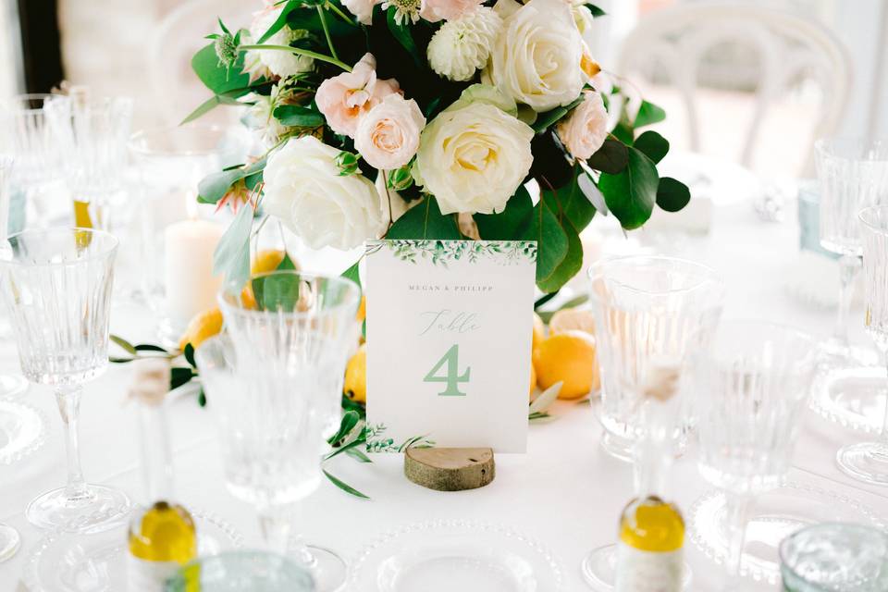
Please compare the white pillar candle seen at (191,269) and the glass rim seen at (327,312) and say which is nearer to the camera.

The glass rim

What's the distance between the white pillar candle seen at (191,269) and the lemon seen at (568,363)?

0.39 m

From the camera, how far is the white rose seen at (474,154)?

1.15 m

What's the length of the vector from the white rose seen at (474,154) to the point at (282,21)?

0.18 m

